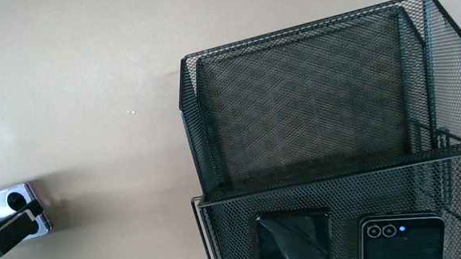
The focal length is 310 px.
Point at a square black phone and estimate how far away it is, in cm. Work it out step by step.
Pixel: (402, 245)
Endpoints: (359, 254), (442, 254)
Size in pixels = 442 - 359 = 83 px
Physical size ≈ 7.2 cm
Distance from the camera = focal length * physical size / size in pixels = 310 * 7.2 / 83 = 26.9 cm
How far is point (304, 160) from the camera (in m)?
0.415
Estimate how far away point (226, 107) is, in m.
0.407
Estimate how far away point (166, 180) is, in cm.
44.4
